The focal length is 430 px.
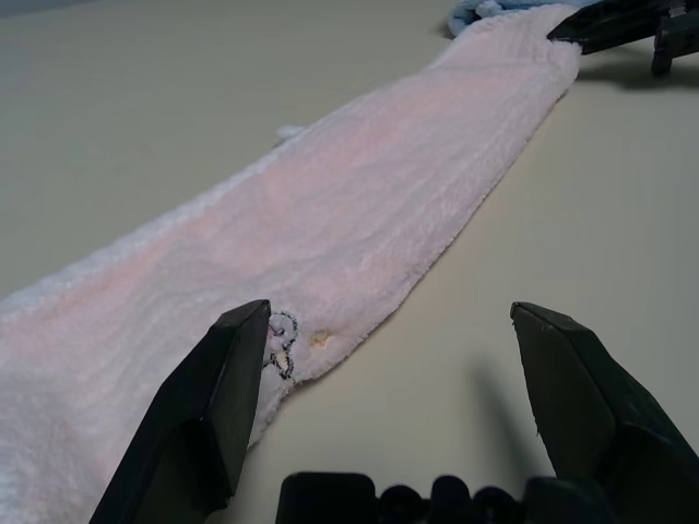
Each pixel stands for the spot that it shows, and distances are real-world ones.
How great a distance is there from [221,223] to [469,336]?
11.5 cm

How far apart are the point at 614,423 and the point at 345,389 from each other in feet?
0.28

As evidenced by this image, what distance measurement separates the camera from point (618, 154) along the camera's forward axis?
256 millimetres

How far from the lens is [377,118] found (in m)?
0.25

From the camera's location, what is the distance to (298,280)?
15.8 centimetres

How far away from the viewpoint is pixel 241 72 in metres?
0.42

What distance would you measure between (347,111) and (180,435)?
21.7 centimetres

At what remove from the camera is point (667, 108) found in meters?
0.30

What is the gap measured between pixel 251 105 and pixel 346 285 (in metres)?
0.25

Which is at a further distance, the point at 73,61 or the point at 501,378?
the point at 73,61

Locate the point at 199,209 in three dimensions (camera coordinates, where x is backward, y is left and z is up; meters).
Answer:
(-0.192, 0.067, 0.025)

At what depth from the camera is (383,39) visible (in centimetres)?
49.2

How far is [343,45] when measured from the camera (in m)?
0.48

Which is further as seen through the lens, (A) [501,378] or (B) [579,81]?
(B) [579,81]

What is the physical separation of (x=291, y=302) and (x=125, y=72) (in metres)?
0.42

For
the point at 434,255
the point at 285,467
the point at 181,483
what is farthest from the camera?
the point at 434,255

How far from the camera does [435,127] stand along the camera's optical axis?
0.26 meters

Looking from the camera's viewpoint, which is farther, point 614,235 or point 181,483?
point 614,235

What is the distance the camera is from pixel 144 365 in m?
0.13

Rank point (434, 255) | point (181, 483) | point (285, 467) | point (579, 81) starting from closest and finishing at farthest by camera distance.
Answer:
point (181, 483), point (285, 467), point (434, 255), point (579, 81)

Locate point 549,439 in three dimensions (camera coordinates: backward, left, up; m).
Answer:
(-0.095, -0.044, -0.039)

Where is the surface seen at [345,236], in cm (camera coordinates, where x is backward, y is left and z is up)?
(-18.3, 0.2, 1.2)

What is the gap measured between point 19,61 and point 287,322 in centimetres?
55.4
